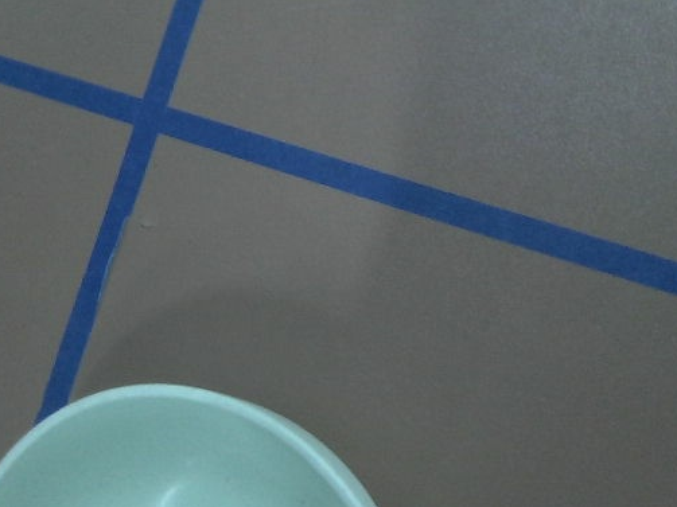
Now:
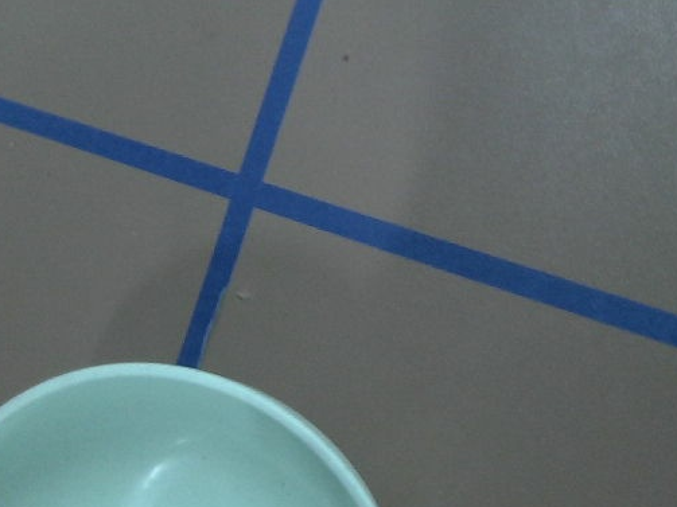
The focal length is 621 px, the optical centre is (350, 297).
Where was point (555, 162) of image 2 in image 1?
[462, 84]
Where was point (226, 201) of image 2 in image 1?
[129, 126]
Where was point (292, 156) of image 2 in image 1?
[198, 80]
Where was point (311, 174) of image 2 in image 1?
[217, 98]
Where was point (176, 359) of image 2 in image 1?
[78, 292]
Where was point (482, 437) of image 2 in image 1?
[389, 363]
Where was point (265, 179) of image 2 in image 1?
[171, 104]
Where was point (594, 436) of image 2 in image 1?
[499, 359]
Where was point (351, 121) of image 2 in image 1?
[259, 44]
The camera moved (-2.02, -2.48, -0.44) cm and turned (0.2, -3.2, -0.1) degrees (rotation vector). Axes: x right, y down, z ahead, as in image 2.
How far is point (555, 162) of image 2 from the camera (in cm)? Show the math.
Same point in image 1: (462, 84)
Lens distortion: small
With the camera's turn undone = (462, 84) rotated by (-0.2, 3.2, 0.1) degrees = (498, 84)
Disparity in y = 84 - 162 = -78 px
Pixels from centre = 84 - 297 = -213 px
Depth = (focal length × move down - pixels from centre × move ahead) / disparity = (621 × (-2.48) - (-213) × (-0.44)) / (-78) = (-1540.08 - 93.72) / (-78) = -1633.8 / (-78) = 20.9 cm
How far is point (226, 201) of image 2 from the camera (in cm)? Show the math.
Same point in image 1: (129, 126)
Lens distortion: small
With the camera's turn undone = (129, 126) rotated by (-0.2, 3.2, 0.1) degrees = (168, 131)
Disparity in y = 131 - 201 = -70 px
Pixels from centre = 131 - 297 = -166 px
Depth = (focal length × move down - pixels from centre × move ahead) / disparity = (621 × (-2.48) - (-166) × (-0.44)) / (-70) = (-1540.08 - 73.04) / (-70) = -1613.12 / (-70) = 23.0 cm
